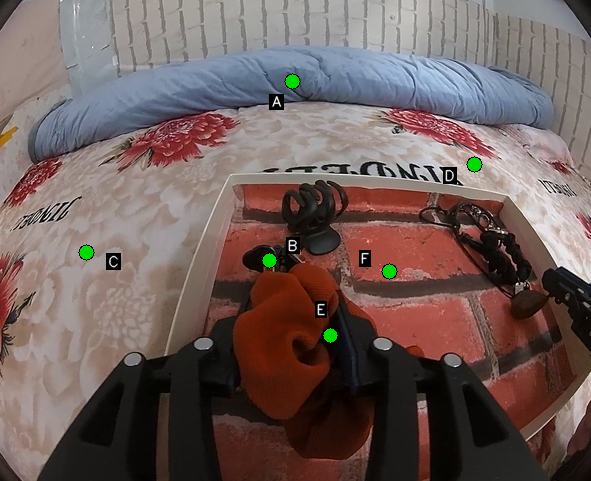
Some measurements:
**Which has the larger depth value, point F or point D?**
Point D.

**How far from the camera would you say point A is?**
0.478 metres.

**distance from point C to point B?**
0.212 metres.

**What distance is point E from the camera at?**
0.098 metres.

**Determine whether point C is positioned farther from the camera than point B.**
Yes.

